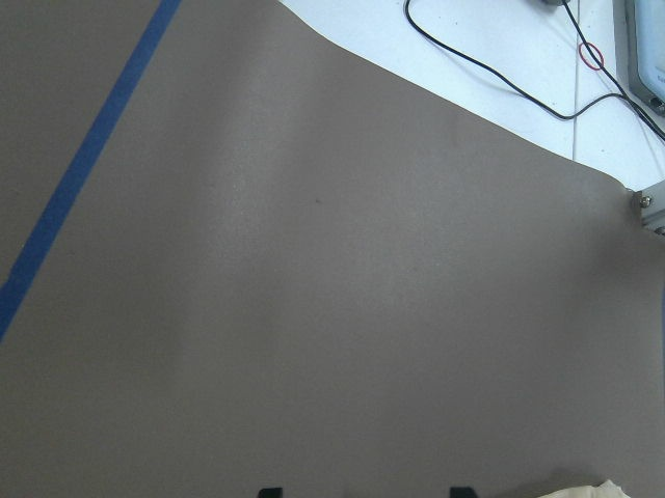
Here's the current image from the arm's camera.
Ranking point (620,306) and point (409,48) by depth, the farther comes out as point (409,48).
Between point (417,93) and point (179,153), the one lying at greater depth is point (417,93).
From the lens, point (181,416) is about 22cm away.
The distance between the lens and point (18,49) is 25cm.
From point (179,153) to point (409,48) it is 33cm.
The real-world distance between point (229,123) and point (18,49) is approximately 11cm.
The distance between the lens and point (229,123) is 28cm.
